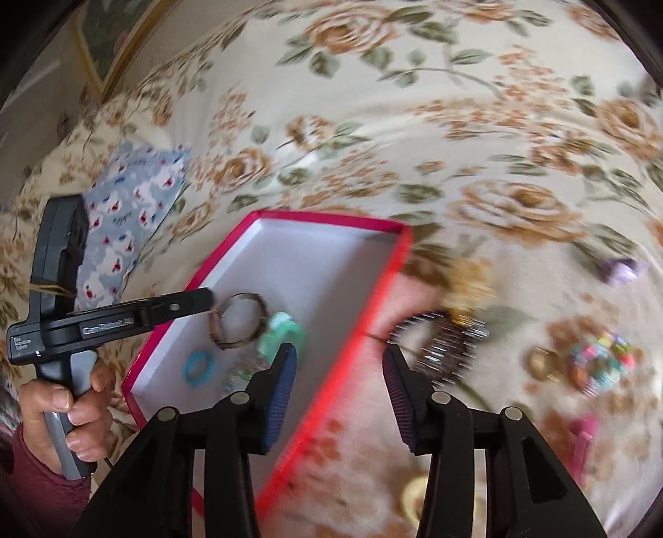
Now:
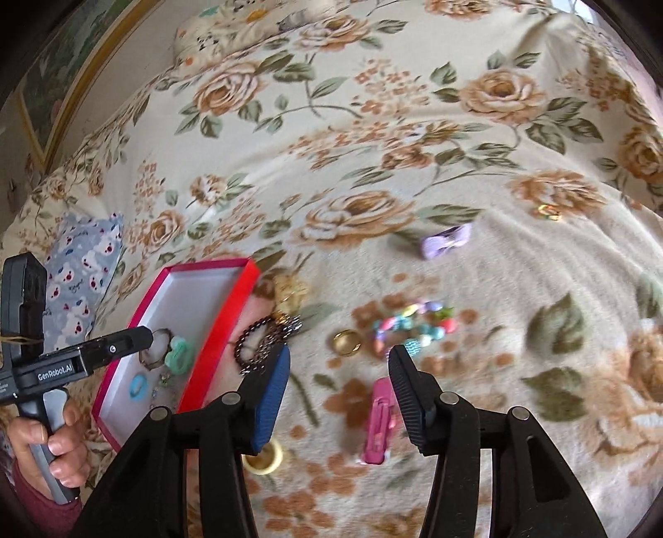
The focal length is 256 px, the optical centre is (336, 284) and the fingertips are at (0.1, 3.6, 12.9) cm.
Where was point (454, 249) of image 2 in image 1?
[629, 281]
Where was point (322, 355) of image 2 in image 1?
[516, 376]
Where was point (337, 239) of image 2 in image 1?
[515, 231]
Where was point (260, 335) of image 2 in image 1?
[422, 334]
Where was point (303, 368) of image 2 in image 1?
[494, 390]
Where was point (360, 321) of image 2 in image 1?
[557, 341]
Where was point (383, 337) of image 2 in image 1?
[582, 364]
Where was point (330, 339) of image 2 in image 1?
[525, 357]
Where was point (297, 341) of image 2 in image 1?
[481, 352]
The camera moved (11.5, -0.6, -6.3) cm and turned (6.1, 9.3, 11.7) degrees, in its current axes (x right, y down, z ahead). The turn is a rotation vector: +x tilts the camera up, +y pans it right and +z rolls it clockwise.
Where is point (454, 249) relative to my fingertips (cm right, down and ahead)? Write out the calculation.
Same point in image 1: (629, 281)
Lens distortion: too large to triangulate
Estimated depth ≈ 21.0 cm
Right of the camera ≈ 10.5 cm
Down from the camera ≈ -3.1 cm
From the fingertips = (right, down, depth) − fingertips = (10.5, -3.1, 21.0) − (0.1, 3.6, 12.9) = (10.4, -6.7, 8.1) cm
If I closed now, would that point be between the fingertips? no
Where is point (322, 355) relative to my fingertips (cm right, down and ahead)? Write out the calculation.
Same point in image 1: (516, 376)
Lens distortion: too large to triangulate
Estimated depth ≈ 19.8 cm
Right of the camera = (x − centre x) × depth / focal length = (322 − 336) × 19.8 / 256 = -1.1 cm
Down from the camera = (y − centre y) × depth / focal length = (355 − 284) × 19.8 / 256 = 5.5 cm
From the fingertips = (right, down, depth) − fingertips = (-1.1, 5.5, 19.8) − (0.1, 3.6, 12.9) = (-1.2, 1.9, 6.9) cm
If I closed now, would that point be between the fingertips? no
